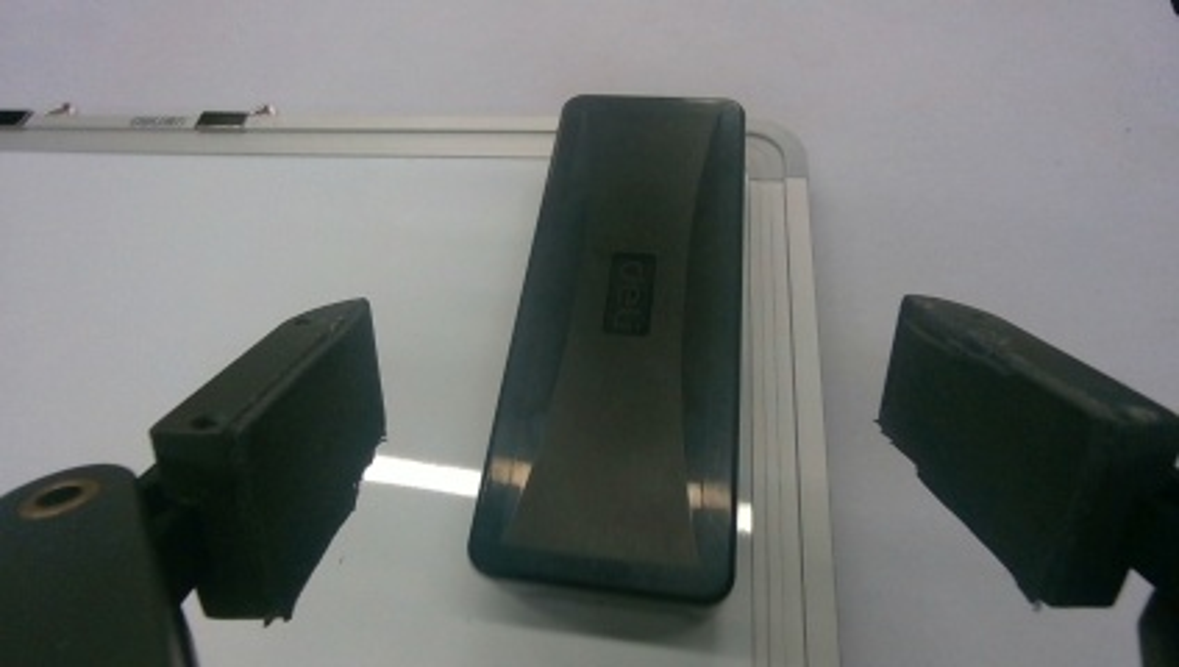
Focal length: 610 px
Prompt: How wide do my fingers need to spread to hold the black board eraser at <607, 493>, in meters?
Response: Roughly 0.048 m.

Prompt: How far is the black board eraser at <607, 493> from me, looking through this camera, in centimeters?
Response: The depth is 11.7 cm.

